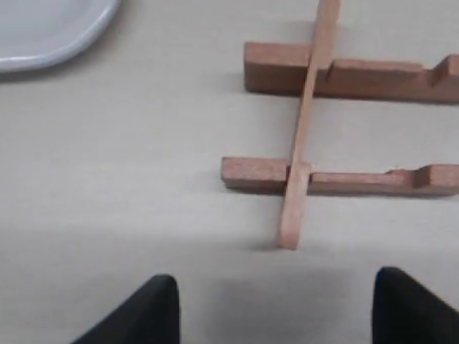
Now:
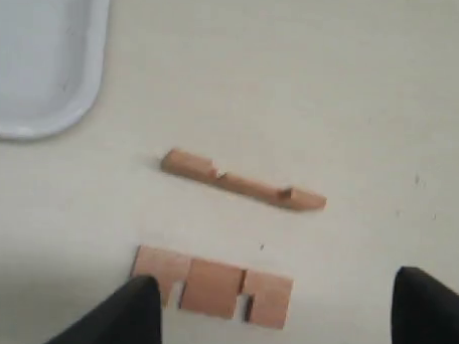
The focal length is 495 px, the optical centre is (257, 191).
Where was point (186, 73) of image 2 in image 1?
out of view
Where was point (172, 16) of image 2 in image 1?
out of view
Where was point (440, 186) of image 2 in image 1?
out of view
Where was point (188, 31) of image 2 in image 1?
out of view
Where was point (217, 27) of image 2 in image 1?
out of view
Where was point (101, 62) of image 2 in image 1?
out of view
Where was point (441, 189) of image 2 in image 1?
out of view
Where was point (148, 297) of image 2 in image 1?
on the gripper
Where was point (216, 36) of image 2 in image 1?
out of view
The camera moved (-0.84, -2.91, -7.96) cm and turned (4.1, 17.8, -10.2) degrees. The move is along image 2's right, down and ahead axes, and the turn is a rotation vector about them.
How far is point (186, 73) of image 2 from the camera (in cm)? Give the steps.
Same point in image 1: out of view, so can't triangulate
Depth: about 25.3 cm
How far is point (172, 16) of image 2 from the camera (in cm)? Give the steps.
Same point in image 1: out of view, so can't triangulate
Depth: about 25.7 cm
